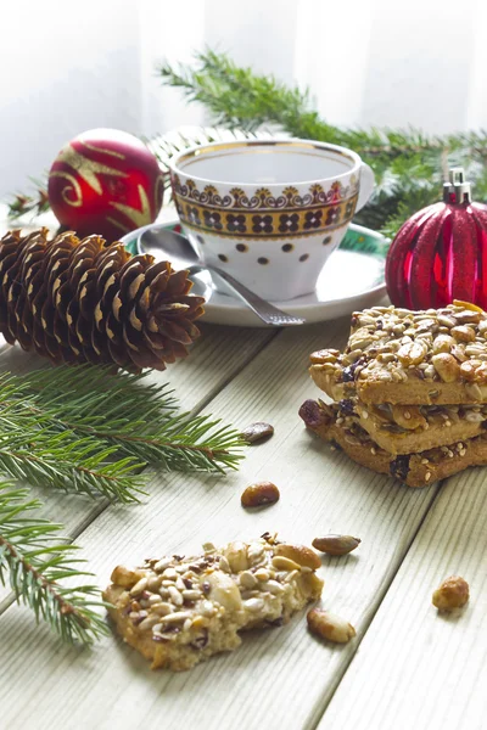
the patterned tea cup at [268, 207] measured width ... 8 cm.
true length of the broken cookie piece at [211, 599] ... 7 cm.
the red christmas ornament at [105, 184] z-depth ... 71 cm.
the red christmas ornament at [105, 184] width (real) ... 6 cm.
